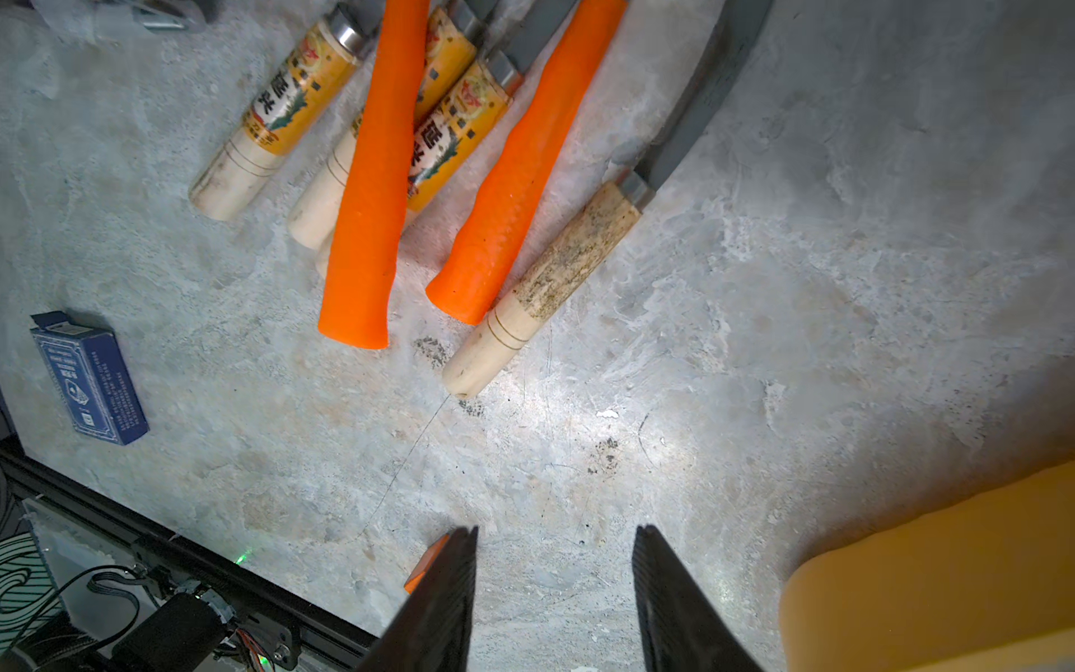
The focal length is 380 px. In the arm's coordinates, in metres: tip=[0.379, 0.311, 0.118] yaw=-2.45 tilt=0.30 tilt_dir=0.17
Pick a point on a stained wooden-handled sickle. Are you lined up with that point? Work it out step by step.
Stained wooden-handled sickle: at (554, 279)
Spot straight below the gripper: (606, 368)
Error right in the image ≈ -0.022 m
Error up in the image ≈ 0.047 m
Image right, in the arm's axes = (cos(yaw), sin(yaw)) = (cos(-2.45), sin(-2.45)) = (-0.770, -0.638)
Image up, in the arm's axes = (-sin(yaw), cos(yaw)) = (0.638, -0.770)
Move = error right × image right + error up × image up = -0.022 × (-0.770, -0.638) + 0.047 × (0.638, -0.770) = (0.047, -0.022) m
New position = tip + move = (0.379, 0.311) + (0.047, -0.022) = (0.426, 0.289) m
Distance to move = √(0.047² + (-0.022)²) = 0.052 m
Lined up (within 0.02 m)? 0.052 ≥ 0.02, so no
